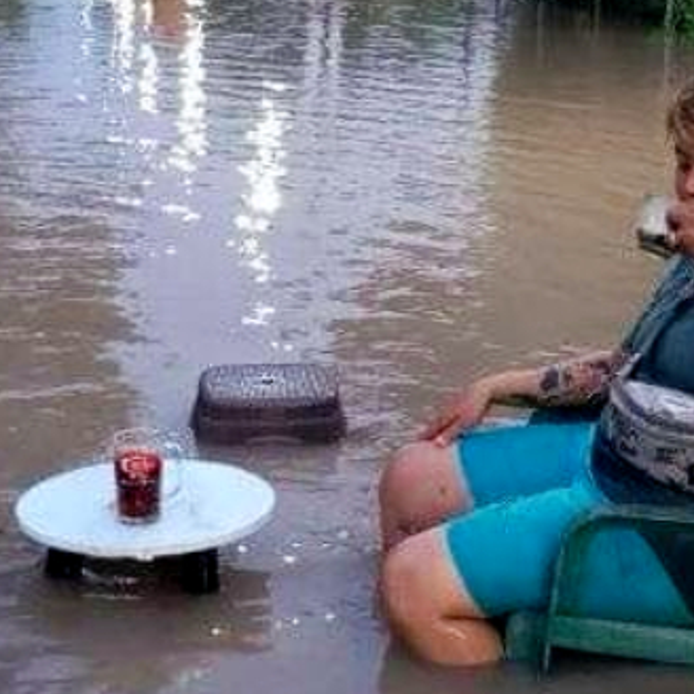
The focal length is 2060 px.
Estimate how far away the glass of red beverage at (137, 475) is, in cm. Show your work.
Endpoints: (137, 429), (137, 522)
Real span ≈ 20.6 cm
Apparent span = 522 - 429 = 93 px
Distance from the camera = focal length * real span / apparent span = 2060 * 20.6 / 93 = 456.3 cm
